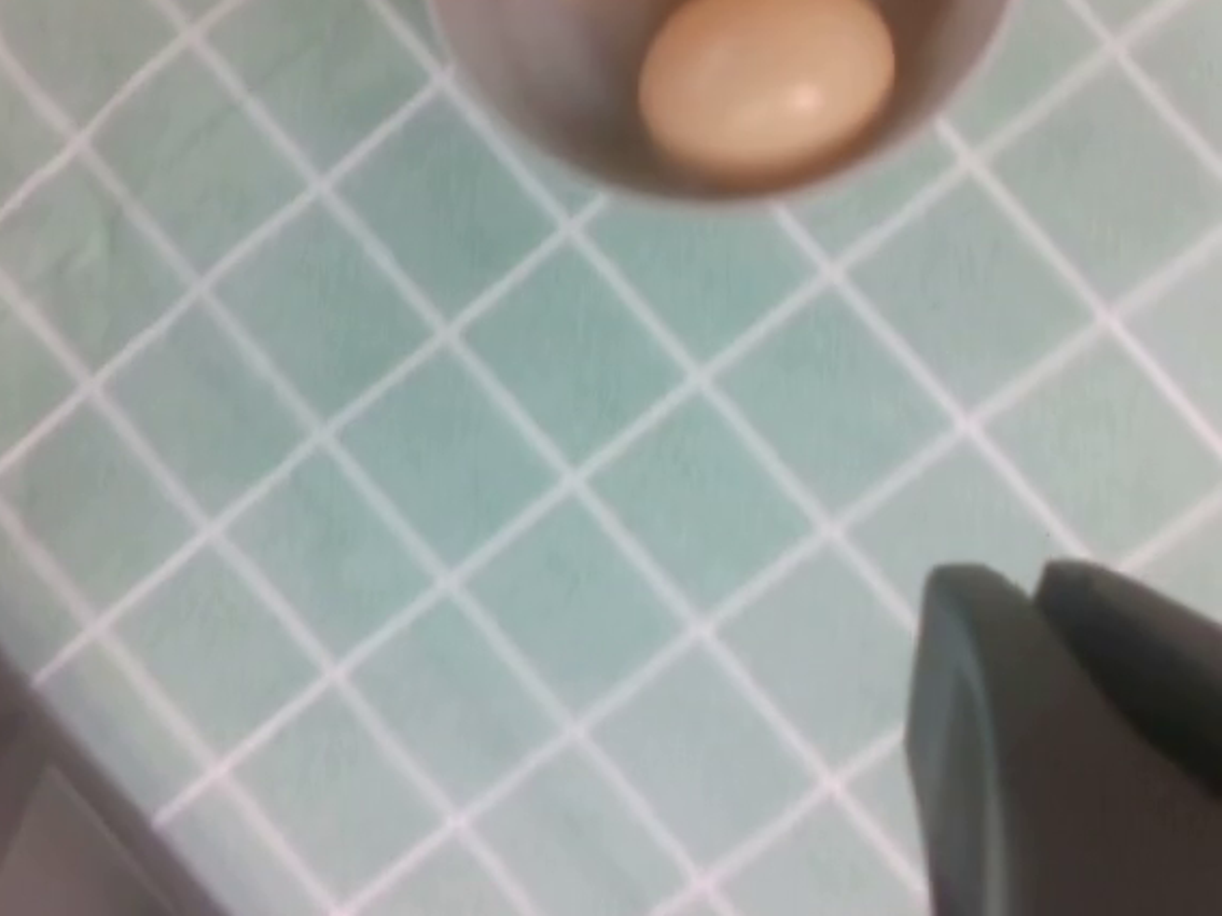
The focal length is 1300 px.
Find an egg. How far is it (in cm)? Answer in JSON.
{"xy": [770, 74], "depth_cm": 26.0}
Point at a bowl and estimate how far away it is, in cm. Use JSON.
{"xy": [548, 59], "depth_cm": 29.9}
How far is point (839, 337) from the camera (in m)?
0.307
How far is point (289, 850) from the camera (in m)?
0.329
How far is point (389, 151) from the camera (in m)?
0.314
